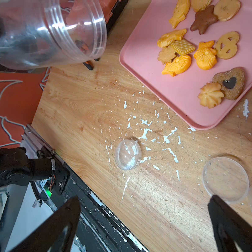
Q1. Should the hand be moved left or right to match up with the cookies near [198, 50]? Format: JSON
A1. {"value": "right"}

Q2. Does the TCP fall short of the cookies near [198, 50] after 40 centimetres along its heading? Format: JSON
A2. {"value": false}

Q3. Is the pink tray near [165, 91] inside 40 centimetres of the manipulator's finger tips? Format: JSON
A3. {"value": true}

